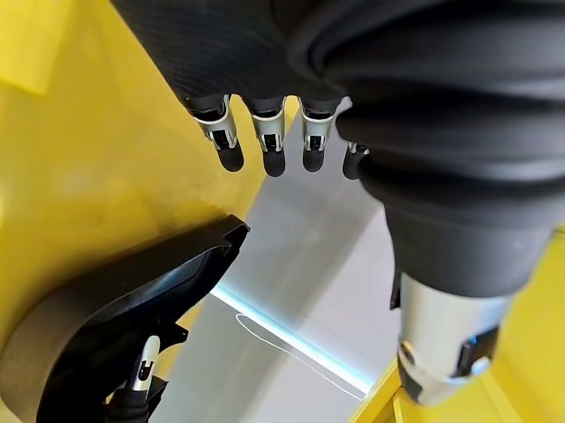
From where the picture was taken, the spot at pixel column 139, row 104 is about 17.4cm away.
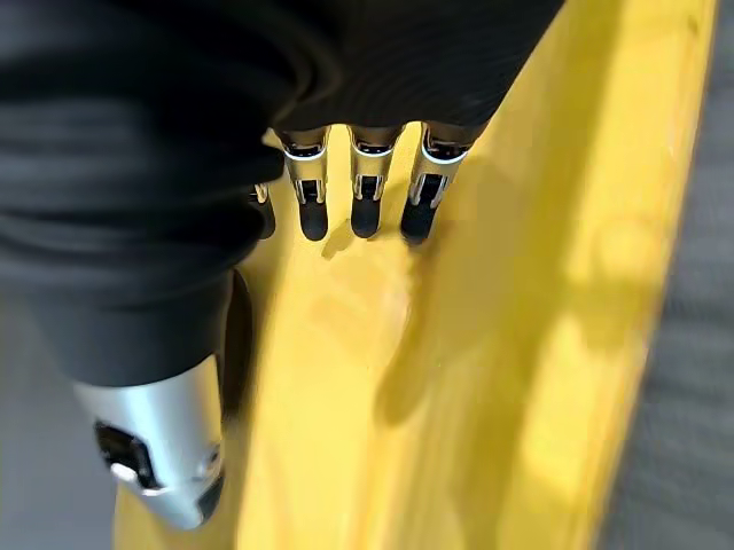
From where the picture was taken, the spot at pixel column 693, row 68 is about 10.8cm away.
